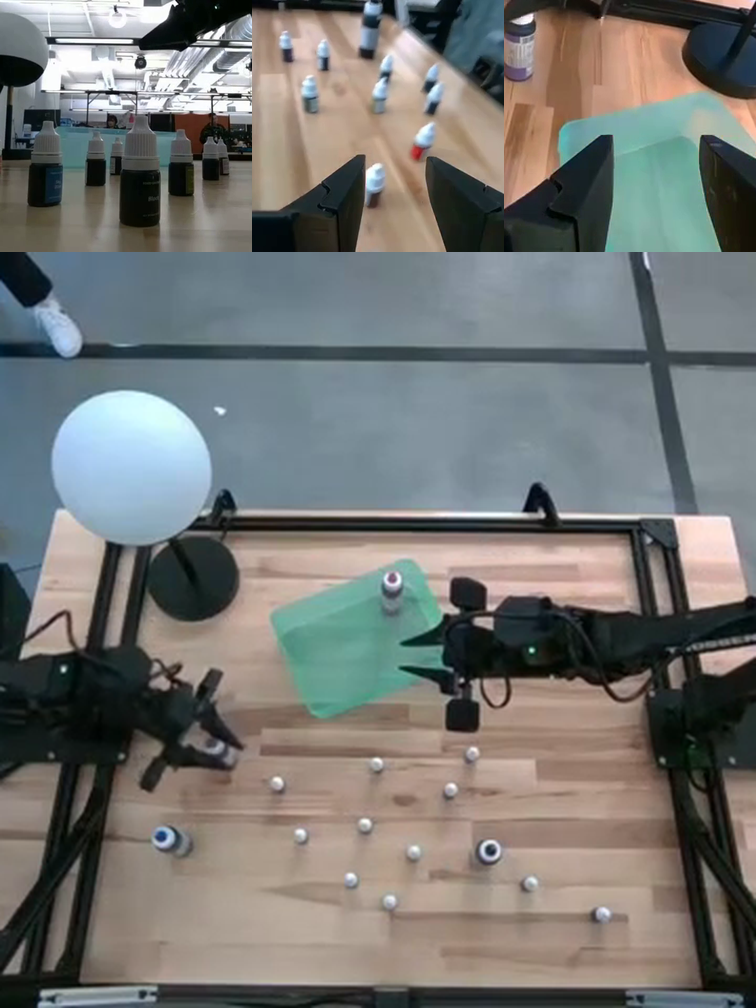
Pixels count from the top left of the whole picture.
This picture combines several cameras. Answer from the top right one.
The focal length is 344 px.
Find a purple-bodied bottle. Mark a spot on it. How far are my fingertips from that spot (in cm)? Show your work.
Where the fingertips would meet: pixel (660, 149), depth ≈ 10.9 cm
Purple-bodied bottle: pixel (519, 47), depth ≈ 38.0 cm
Ahead = object depth − fingertip depth = 38.0 − 10.9 = 27.1 cm
Right of the fingertips ≈ -13.0 cm
Down from the fingertips ≈ -6.7 cm
Total distance = √(ahead² + right² + down²) = √(27.1² + (-13.0)² + (-6.7)²) = 30.8 cm
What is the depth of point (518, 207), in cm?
6.4
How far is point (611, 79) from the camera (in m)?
0.46
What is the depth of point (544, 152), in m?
0.35
